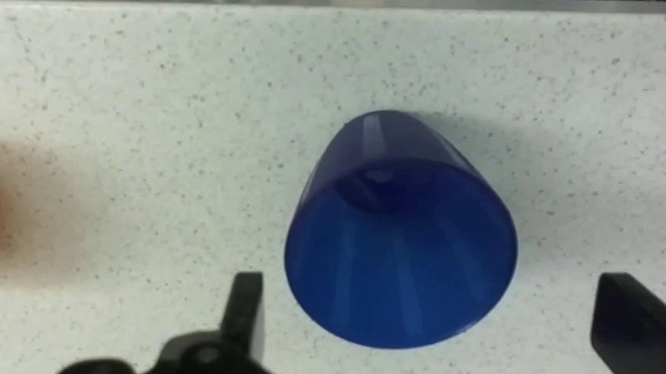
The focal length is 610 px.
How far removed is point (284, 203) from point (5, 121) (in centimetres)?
13.0

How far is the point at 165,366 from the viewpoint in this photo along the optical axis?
0.12 meters

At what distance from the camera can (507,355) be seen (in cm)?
32.8

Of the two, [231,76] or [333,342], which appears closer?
[231,76]

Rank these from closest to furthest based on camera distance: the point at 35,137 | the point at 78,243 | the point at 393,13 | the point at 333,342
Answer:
the point at 393,13 → the point at 35,137 → the point at 78,243 → the point at 333,342

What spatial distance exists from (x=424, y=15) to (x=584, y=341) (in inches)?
7.56

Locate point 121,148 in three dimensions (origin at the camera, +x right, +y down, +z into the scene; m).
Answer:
(-0.096, -0.018, 0.275)

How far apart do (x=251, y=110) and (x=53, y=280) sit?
0.467 ft

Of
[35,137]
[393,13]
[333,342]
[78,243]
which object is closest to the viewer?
[393,13]

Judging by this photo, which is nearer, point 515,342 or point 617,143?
point 617,143

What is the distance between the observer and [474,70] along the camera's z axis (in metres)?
0.26

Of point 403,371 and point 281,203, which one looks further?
point 403,371

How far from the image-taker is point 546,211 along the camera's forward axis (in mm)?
289

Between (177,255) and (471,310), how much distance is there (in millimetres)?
161

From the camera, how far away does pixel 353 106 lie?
0.871 ft

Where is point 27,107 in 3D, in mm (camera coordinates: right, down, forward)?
(-134, -35, 266)

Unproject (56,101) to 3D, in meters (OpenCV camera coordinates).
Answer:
(-0.121, -0.037, 0.265)

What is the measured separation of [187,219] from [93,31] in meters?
0.09

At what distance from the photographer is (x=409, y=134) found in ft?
0.71

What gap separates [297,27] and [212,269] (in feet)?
0.42

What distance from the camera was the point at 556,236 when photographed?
0.968 feet

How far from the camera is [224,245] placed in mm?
298

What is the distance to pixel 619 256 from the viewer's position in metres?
0.30
